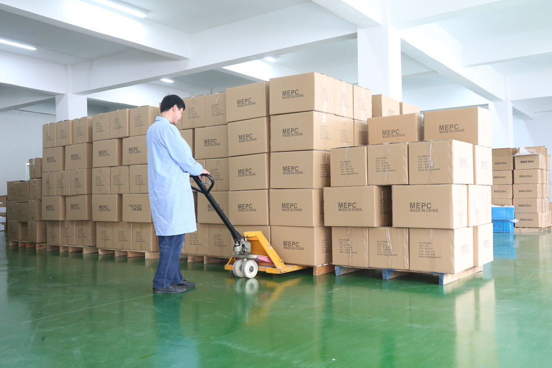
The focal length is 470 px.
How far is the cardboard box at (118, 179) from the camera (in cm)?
671.1
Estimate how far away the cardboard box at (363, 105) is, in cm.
537.1
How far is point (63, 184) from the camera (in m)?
7.691
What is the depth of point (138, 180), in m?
6.418
